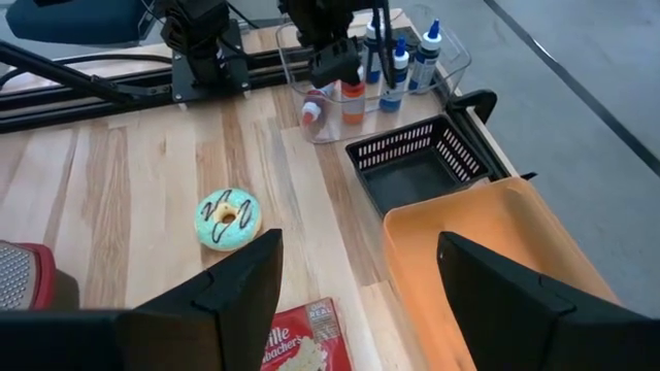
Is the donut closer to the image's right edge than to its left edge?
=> no
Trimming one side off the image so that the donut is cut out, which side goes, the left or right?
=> left
